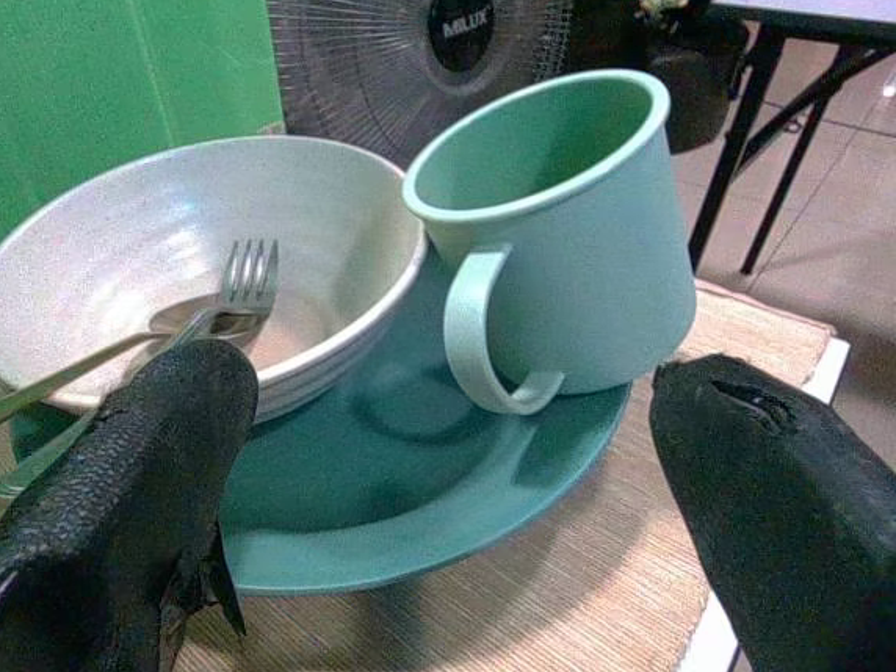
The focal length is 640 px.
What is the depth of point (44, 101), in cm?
29.1
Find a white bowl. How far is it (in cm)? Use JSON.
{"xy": [132, 243], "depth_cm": 26.4}
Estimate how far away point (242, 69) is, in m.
0.365
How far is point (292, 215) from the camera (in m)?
0.273
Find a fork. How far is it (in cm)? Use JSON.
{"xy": [246, 281], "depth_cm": 27.2}
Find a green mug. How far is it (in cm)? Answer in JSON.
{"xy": [599, 285], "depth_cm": 17.8}
